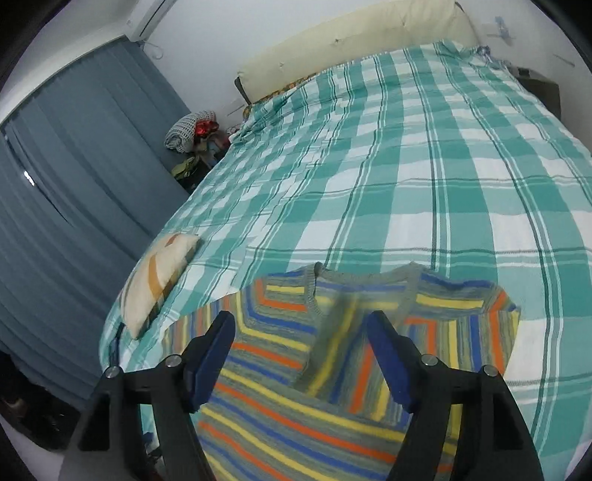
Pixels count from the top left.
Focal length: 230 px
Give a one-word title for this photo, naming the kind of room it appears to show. Bedroom
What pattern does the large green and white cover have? Plaid checks
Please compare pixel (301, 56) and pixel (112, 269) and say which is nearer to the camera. pixel (301, 56)
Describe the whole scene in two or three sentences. A striped garment in grey, blue, orange and yellow is spread out on a bed with a green and white cover. Two dark gripper fingers reach in from the bottom of the view. Grey curtains hang on the left, near a small striped cushion at the edge of the bed, and a pale headboard stands against the wall at the far end.
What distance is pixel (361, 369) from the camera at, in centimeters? 21.8 cm
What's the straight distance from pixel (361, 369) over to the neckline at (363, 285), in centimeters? 11.2 cm
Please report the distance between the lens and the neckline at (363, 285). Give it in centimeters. 29.1 cm
